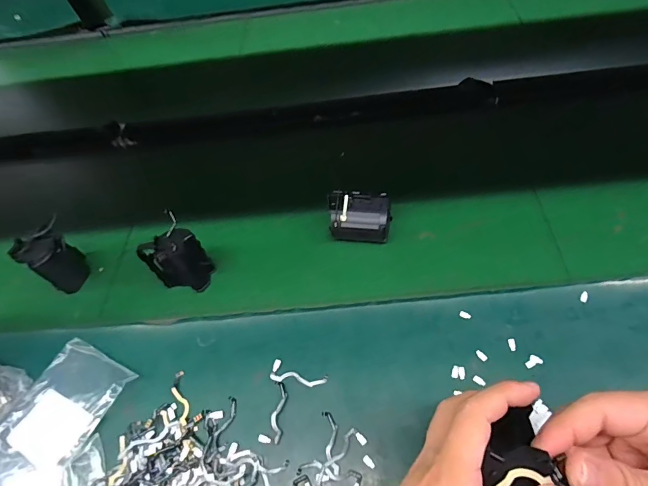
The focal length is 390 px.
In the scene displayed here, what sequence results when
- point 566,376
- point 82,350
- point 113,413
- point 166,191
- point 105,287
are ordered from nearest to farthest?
point 566,376 → point 113,413 → point 82,350 → point 105,287 → point 166,191

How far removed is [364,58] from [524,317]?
2.013 feet

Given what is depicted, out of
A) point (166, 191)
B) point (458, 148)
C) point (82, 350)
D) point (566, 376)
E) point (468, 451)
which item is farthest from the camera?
point (166, 191)

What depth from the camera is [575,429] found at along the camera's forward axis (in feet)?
0.65

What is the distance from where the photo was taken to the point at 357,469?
315 millimetres

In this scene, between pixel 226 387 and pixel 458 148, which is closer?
pixel 226 387

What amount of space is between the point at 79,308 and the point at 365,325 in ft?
1.04

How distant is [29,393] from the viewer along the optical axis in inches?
15.66

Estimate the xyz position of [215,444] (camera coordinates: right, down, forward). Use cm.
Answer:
(-9.1, 17.3, 34.3)

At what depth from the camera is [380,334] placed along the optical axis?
0.37m

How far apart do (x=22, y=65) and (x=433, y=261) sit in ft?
3.16

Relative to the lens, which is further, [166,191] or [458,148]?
[166,191]

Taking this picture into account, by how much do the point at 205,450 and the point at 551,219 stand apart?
415 mm

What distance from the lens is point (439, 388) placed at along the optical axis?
338 mm

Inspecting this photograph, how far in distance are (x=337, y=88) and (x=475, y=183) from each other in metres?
0.36

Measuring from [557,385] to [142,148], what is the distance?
0.71 meters

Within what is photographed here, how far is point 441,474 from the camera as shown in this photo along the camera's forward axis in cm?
20.2

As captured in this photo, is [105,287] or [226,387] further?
[105,287]

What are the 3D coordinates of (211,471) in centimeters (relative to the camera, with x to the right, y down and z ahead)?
(-9.1, 18.8, 33.0)

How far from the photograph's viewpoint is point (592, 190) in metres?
0.41

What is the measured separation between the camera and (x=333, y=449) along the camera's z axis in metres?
0.33

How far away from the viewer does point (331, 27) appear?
73.2 cm

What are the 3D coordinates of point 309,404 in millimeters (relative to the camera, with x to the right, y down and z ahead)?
(-12, 144, 349)
